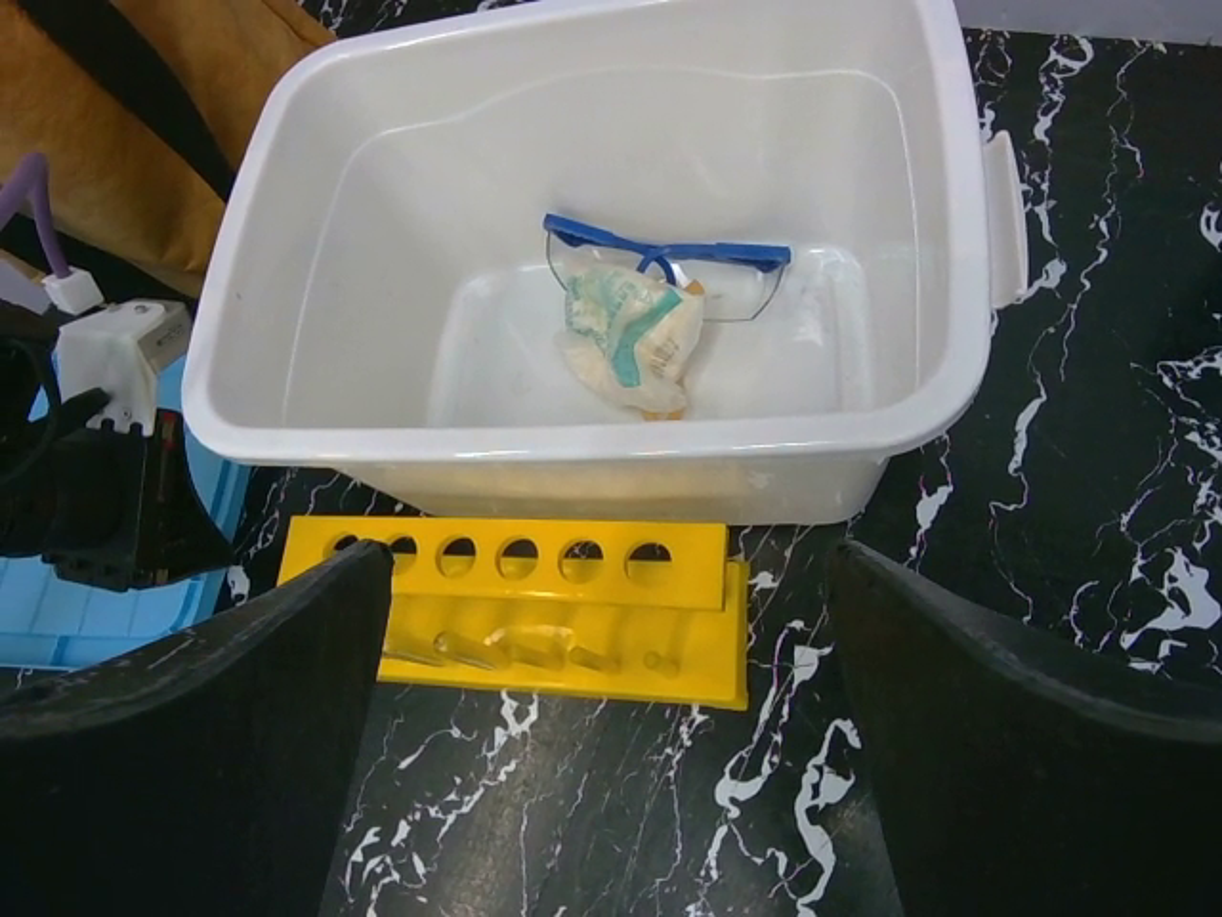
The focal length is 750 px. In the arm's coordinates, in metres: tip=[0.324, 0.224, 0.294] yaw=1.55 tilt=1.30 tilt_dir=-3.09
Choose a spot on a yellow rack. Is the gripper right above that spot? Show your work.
Yellow rack: at (575, 581)
Going straight down, the gripper lands at: (750, 710)
Error right in the image ≈ -0.068 m
Error up in the image ≈ 0.052 m
Image right, in the arm's axes = (cos(yaw), sin(yaw)) = (cos(1.55), sin(1.55)) = (0.021, 1.000)
Image up, in the arm's axes = (-sin(yaw), cos(yaw)) = (-1.000, 0.021)
Move = error right × image right + error up × image up = -0.068 × (0.021, 1.000) + 0.052 × (-1.000, 0.021) = (-0.053, -0.067) m
New position = tip + move = (0.324, 0.224) + (-0.053, -0.067) = (0.271, 0.157) m
Distance to move = √((-0.053)² + (-0.067)²) = 0.085 m
Lined up (within 0.02 m)? 0.085 ≥ 0.02, so no
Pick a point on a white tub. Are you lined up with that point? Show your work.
White tub: at (379, 323)
Going straight down, the gripper lands at: (750, 710)
Error right in the image ≈ -0.194 m
Error up in the image ≈ 0.219 m
Image right, in the arm's axes = (cos(yaw), sin(yaw)) = (cos(1.55), sin(1.55)) = (0.021, 1.000)
Image up, in the arm's axes = (-sin(yaw), cos(yaw)) = (-1.000, 0.021)
Move = error right × image right + error up × image up = -0.194 × (0.021, 1.000) + 0.219 × (-1.000, 0.021) = (-0.223, -0.189) m
New position = tip + move = (0.324, 0.224) + (-0.223, -0.189) = (0.101, 0.035) m
Distance to move = √((-0.223)² + (-0.189)²) = 0.292 m
Lined up (within 0.02 m)? 0.292 ≥ 0.02, so no
